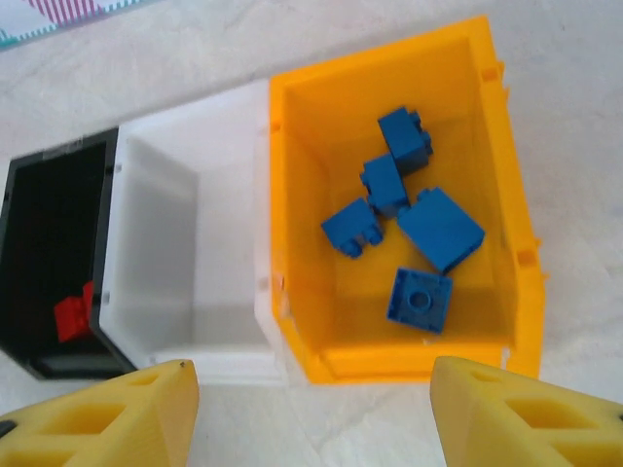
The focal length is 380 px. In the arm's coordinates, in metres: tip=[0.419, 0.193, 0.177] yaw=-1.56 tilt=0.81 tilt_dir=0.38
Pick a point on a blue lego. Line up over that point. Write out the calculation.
Blue lego: pixel (446, 235)
Spot straight below the gripper: (392, 360)
Error right in the picture ~ 0.033 m
Error up in the picture ~ 0.066 m
Picture right, in the arm's axes = (cos(yaw), sin(yaw)) = (cos(-1.56), sin(-1.56)) = (0.011, -1.000)
Picture up, in the arm's axes = (-sin(yaw), cos(yaw)) = (1.000, 0.011)
Move = error right * picture right + error up * picture up = 0.033 * (0.011, -1.000) + 0.066 * (1.000, 0.011) = (0.066, -0.032) m
New position = tip + move = (0.419, 0.193) + (0.066, -0.032) = (0.485, 0.161) m
Distance to move = sqrt(0.066**2 + (-0.032)**2) = 0.073 m
Already lined up (within 0.02 m)? 0.073 >= 0.02, so no
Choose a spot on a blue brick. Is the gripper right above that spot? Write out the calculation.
Blue brick: pixel (353, 228)
Spot straight below the gripper: (392, 360)
Error right in the picture ~ -0.020 m
Error up in the picture ~ 0.076 m
Picture right, in the arm's axes = (cos(yaw), sin(yaw)) = (cos(-1.56), sin(-1.56)) = (0.011, -1.000)
Picture up, in the arm's axes = (-sin(yaw), cos(yaw)) = (1.000, 0.011)
Move = error right * picture right + error up * picture up = -0.020 * (0.011, -1.000) + 0.076 * (1.000, 0.011) = (0.076, 0.021) m
New position = tip + move = (0.419, 0.193) + (0.076, 0.021) = (0.495, 0.214) m
Distance to move = sqrt(0.076**2 + 0.021**2) = 0.079 m
Lined up (within 0.02 m)? 0.079 >= 0.02, so no
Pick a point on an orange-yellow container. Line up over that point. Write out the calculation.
Orange-yellow container: pixel (442, 73)
Spot straight below the gripper: (392, 360)
Error right in the picture ~ 0.041 m
Error up in the picture ~ 0.155 m
Picture right, in the arm's axes = (cos(yaw), sin(yaw)) = (cos(-1.56), sin(-1.56)) = (0.011, -1.000)
Picture up, in the arm's axes = (-sin(yaw), cos(yaw)) = (1.000, 0.011)
Move = error right * picture right + error up * picture up = 0.041 * (0.011, -1.000) + 0.155 * (1.000, 0.011) = (0.155, -0.039) m
New position = tip + move = (0.419, 0.193) + (0.155, -0.039) = (0.574, 0.154) m
Distance to move = sqrt(0.155**2 + (-0.039)**2) = 0.160 m
Already lined up (within 0.02 m)? 0.160 >= 0.02, so no
